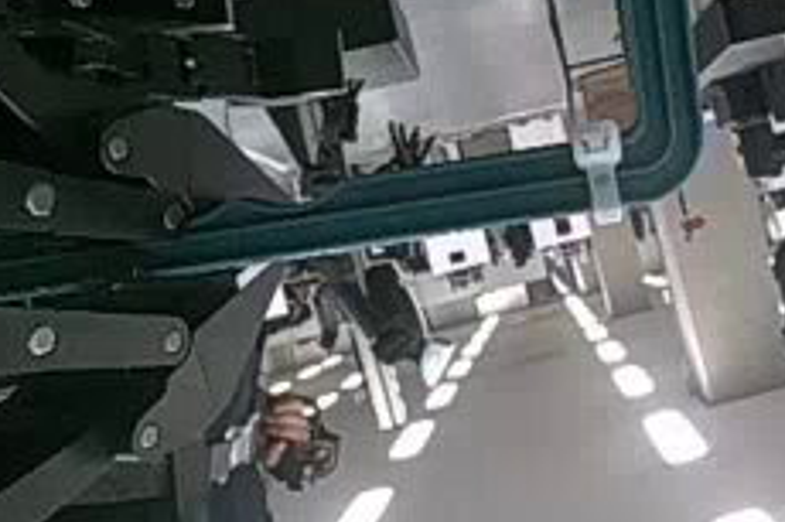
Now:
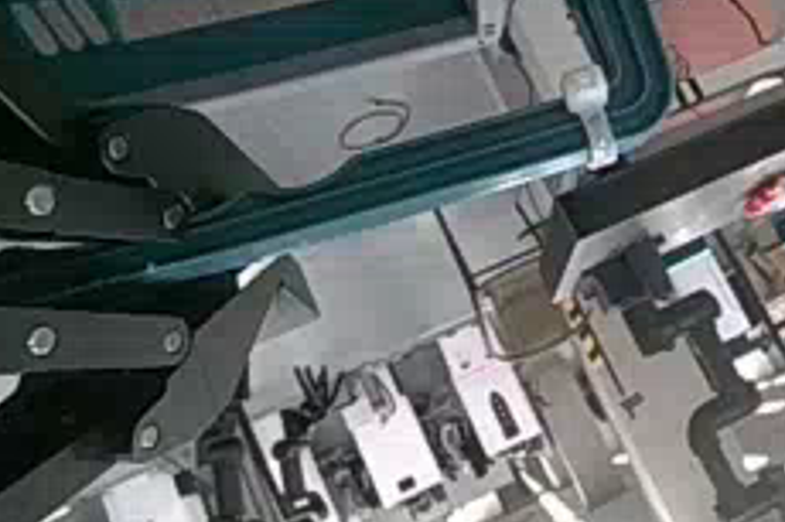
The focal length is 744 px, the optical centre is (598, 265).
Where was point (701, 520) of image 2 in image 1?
[729, 345]
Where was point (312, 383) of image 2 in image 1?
[403, 141]
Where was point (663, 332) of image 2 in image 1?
[774, 157]
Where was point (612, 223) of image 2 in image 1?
[763, 35]
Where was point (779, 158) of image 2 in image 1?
out of view
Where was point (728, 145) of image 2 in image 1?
out of view
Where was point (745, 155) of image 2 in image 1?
out of view
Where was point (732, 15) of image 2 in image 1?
out of view
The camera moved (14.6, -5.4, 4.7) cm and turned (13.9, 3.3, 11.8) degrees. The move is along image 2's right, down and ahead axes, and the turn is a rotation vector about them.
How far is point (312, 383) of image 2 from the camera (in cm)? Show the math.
Match in image 1: (403, 141)
Lens distortion: small
Without the rotation = (403, 141) rotated by (-13.9, -3.3, -11.8) degrees = (355, 368)
Parallax in x = 355 - 312 = 43 px
Pixels from centre = 355 - 598 = -243 px
Depth = (focal length * move right - pixels from centre * move ahead) / parallax = (744 * 14.6 - (-243) * 4.7) / 43 = (10862.4 - (-1142.1)) / 43 = 12004.5 / 43 = 279.2 cm
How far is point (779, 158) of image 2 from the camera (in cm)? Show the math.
Match in image 1: out of view, so can't triangulate
Depth by eye: about 157.4 cm
